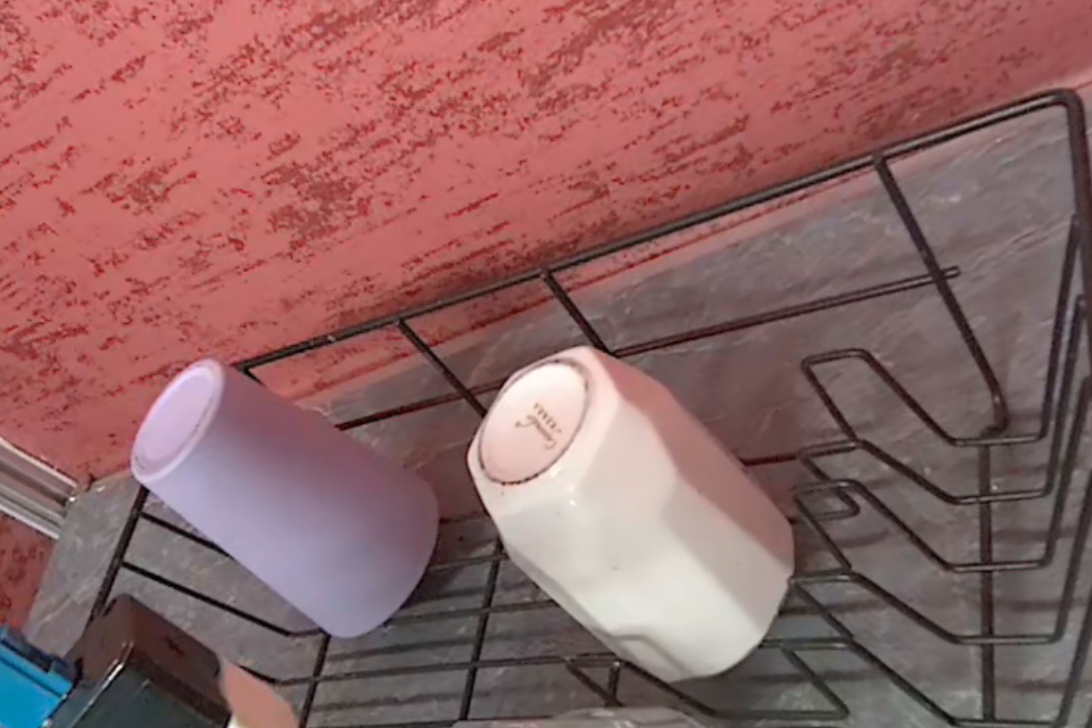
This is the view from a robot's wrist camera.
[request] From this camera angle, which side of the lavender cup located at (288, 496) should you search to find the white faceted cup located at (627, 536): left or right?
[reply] right
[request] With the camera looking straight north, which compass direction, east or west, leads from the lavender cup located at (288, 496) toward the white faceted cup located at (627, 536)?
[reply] east
